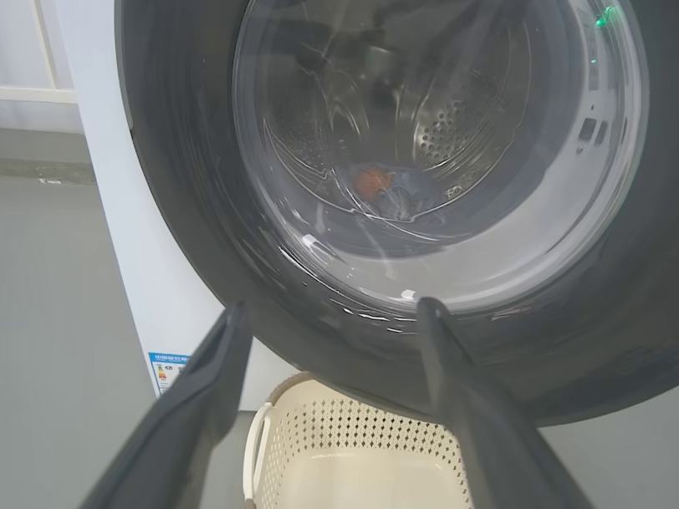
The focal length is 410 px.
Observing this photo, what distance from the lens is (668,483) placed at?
21.31 inches

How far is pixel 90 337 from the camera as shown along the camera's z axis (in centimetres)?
65.9

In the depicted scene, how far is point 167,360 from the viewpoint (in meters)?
0.519

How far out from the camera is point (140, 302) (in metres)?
0.465

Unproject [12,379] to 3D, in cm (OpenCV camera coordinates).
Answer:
(-47.2, 18.0, 58.8)

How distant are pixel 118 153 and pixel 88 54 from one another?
8.5 centimetres

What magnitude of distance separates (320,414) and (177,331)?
205 millimetres

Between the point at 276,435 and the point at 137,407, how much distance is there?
0.722 feet

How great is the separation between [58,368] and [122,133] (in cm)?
43.9

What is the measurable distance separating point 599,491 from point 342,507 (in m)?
0.334

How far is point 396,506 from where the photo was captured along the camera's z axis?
0.513m

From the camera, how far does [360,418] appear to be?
0.535 meters

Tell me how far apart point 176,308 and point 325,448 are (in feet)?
0.886

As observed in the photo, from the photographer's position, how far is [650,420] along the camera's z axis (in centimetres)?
62.5

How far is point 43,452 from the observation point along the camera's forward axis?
1.684ft

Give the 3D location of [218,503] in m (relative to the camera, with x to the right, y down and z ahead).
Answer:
(-0.142, 0.293, 0.489)

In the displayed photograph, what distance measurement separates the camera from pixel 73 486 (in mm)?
485

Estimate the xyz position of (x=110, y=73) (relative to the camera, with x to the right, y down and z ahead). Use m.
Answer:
(-0.188, -0.149, 0.328)
